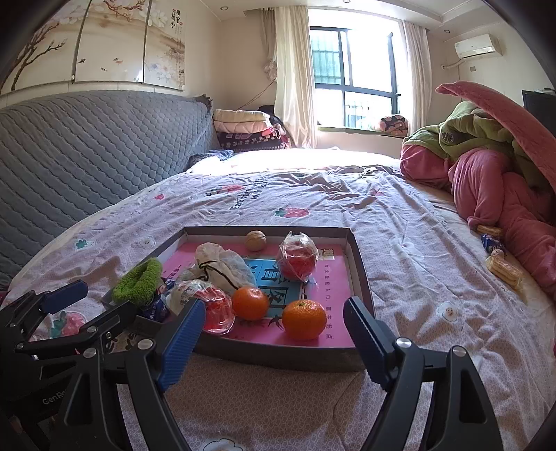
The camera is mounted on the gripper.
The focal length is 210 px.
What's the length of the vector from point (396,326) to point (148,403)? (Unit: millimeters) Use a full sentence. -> A string stretched from point (396,326) to point (148,403) would measure 215 millimeters.
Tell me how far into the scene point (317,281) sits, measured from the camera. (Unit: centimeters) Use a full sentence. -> Point (317,281) has a depth from the camera of 26 centimeters.
